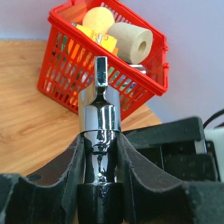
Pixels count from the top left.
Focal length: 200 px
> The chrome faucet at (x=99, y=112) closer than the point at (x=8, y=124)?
Yes.
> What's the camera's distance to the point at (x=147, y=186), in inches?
2.4in.
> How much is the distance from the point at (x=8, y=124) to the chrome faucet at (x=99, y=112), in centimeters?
41.6cm.
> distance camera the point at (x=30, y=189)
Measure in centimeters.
4.0cm.
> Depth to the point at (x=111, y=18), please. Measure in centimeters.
66.9cm.
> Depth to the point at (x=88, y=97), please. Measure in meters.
0.130m.
